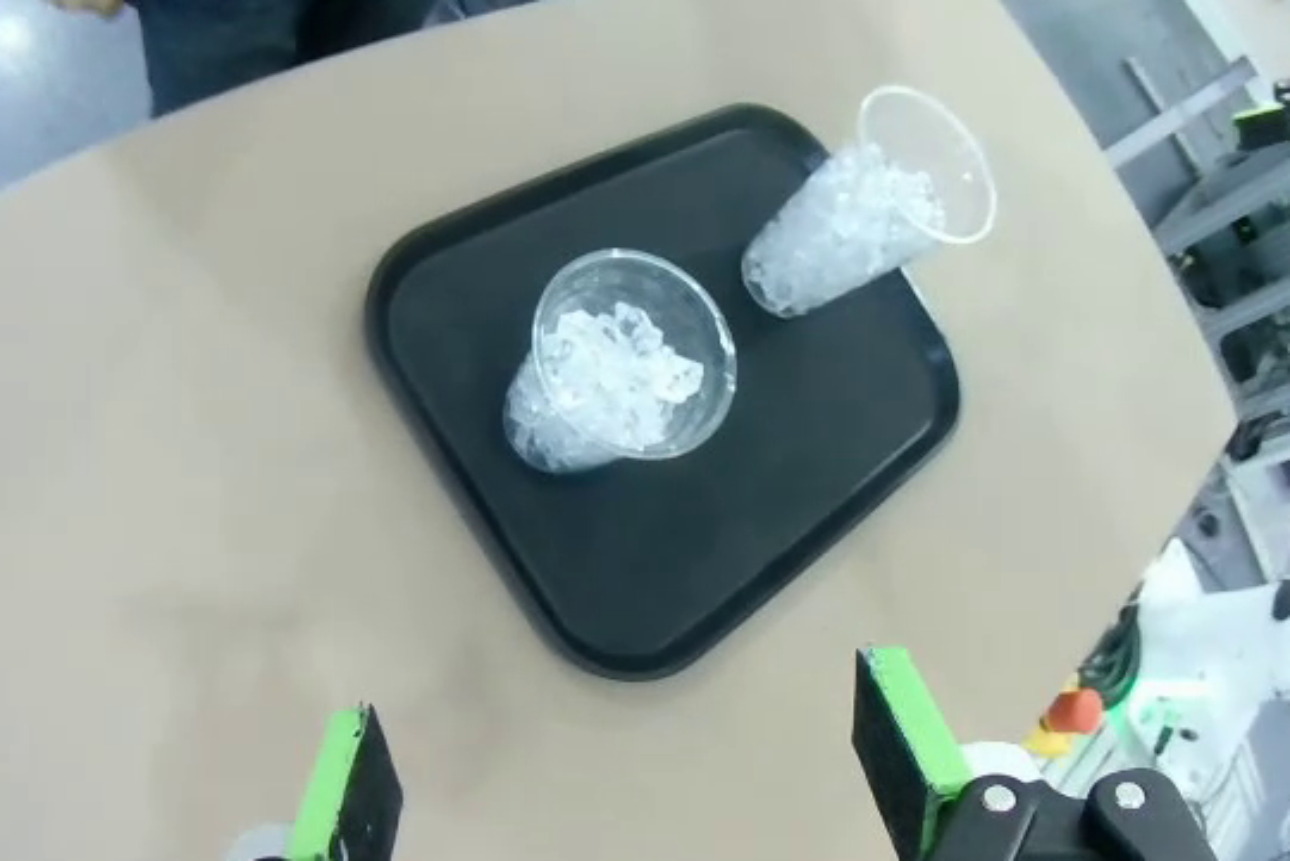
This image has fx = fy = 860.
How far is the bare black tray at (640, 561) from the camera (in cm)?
49.6
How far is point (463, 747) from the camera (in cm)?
39.7
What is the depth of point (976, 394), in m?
0.597
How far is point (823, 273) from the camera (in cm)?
45.7
